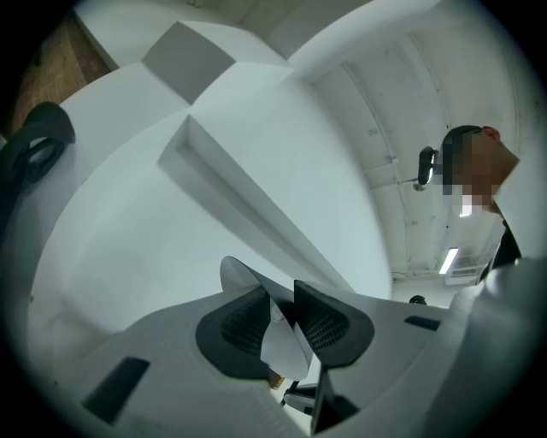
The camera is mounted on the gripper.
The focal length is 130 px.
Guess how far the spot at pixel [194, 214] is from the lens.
43.9 centimeters

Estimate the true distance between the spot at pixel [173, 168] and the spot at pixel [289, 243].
65.0 centimeters

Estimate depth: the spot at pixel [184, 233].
40.7 centimeters

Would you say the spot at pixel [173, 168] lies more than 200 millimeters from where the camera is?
Yes

